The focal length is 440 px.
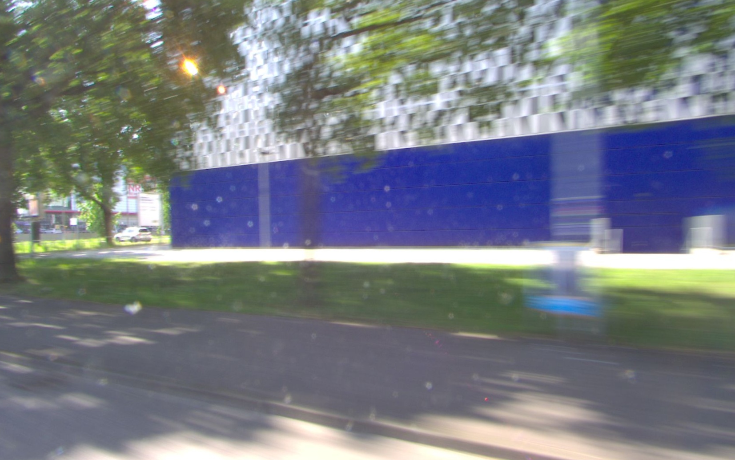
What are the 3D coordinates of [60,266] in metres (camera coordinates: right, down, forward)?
(-11.55, 1.30, 15.95)

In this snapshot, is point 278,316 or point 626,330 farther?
point 278,316

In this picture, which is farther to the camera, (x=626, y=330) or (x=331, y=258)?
(x=331, y=258)

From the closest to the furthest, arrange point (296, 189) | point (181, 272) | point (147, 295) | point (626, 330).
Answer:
point (626, 330)
point (147, 295)
point (181, 272)
point (296, 189)

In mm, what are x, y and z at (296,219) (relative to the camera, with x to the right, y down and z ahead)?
(-4019, -547, 24535)

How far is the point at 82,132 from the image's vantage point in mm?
13990

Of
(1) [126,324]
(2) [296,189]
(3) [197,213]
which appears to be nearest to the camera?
(1) [126,324]

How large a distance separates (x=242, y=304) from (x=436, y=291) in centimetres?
411

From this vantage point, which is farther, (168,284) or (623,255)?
(623,255)

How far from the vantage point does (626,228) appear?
59.9ft

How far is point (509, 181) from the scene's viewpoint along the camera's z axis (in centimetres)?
2006

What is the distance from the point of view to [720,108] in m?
6.07

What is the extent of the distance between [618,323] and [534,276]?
14.5 feet

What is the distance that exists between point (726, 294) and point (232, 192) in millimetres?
23516

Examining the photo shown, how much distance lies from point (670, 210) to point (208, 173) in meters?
23.9

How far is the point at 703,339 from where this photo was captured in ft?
17.5

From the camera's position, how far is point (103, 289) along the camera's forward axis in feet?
35.2

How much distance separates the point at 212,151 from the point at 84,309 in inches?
989

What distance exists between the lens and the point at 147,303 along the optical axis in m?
8.94

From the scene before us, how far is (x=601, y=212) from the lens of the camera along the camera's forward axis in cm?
1861

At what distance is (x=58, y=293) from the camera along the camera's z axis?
1034 cm

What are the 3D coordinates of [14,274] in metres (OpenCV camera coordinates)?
(-10.02, 1.22, 11.98)

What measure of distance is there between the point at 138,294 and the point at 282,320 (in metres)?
4.54
